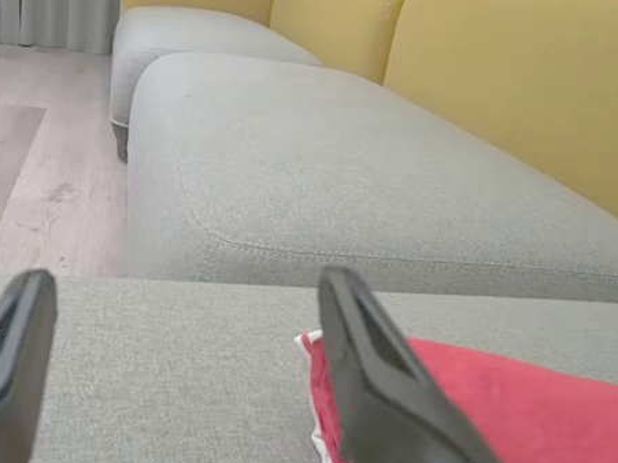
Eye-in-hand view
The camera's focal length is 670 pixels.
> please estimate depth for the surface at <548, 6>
1.15 meters
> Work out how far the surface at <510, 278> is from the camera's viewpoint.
0.69 meters
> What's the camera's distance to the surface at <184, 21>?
2.21 meters
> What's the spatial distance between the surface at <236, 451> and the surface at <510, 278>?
0.47 meters
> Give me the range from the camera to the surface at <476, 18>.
1.35 meters
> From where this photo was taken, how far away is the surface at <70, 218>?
1.39 meters
